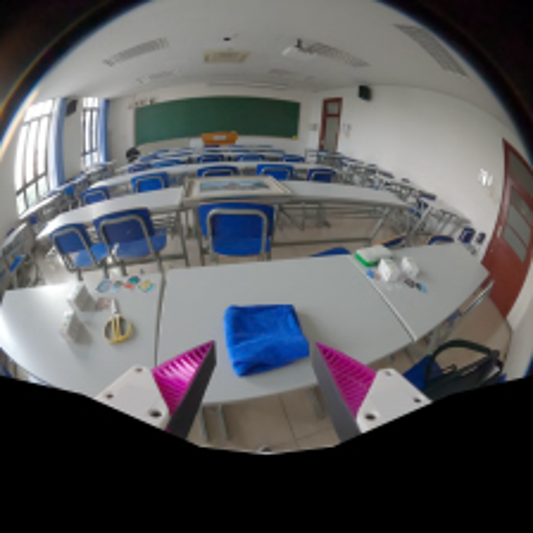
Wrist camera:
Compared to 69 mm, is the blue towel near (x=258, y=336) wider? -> Yes.
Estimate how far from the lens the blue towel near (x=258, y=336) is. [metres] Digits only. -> 0.398
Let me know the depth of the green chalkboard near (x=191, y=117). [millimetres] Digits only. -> 5033
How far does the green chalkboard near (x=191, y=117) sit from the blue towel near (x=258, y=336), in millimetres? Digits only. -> 7116
